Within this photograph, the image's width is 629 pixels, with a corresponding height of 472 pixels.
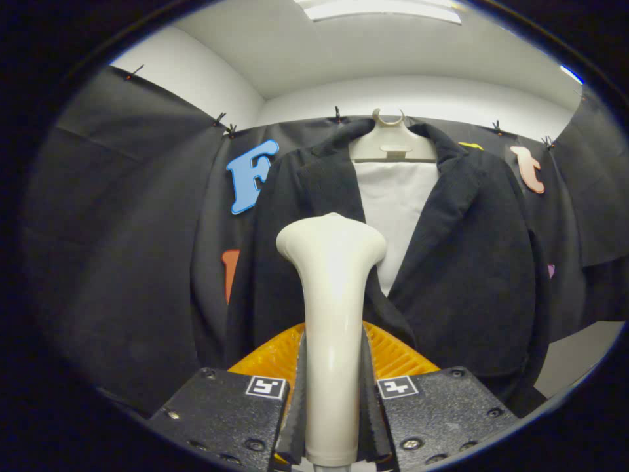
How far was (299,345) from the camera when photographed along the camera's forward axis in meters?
0.106

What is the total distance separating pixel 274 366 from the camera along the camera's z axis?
82 millimetres

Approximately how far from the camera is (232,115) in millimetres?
1644

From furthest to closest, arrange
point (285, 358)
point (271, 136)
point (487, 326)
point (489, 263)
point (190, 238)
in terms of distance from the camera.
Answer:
point (271, 136) → point (190, 238) → point (489, 263) → point (487, 326) → point (285, 358)

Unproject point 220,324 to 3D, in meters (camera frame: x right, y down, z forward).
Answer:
(-0.391, 0.404, 0.720)

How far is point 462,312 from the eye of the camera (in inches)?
6.11

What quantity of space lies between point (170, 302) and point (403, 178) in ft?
2.784

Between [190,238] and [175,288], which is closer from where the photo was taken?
[175,288]

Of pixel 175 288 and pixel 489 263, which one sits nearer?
pixel 489 263

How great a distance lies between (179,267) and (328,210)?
0.749m

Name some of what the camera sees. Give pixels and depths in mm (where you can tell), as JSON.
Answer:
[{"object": "dark jacket", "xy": [476, 275], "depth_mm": 165}, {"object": "cream garment steamer", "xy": [332, 308], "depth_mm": 116}, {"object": "white shirt", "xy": [396, 210], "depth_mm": 229}, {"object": "pale hanger", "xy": [393, 143]}]

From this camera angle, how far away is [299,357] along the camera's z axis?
92 mm

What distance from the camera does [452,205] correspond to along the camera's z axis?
184 millimetres

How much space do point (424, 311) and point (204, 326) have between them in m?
0.869

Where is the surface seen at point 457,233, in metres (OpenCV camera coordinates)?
(0.147, -0.004, 0.183)

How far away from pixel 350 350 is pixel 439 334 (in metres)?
0.120

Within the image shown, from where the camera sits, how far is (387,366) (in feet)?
0.253

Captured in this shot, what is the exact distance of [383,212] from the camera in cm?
23.4
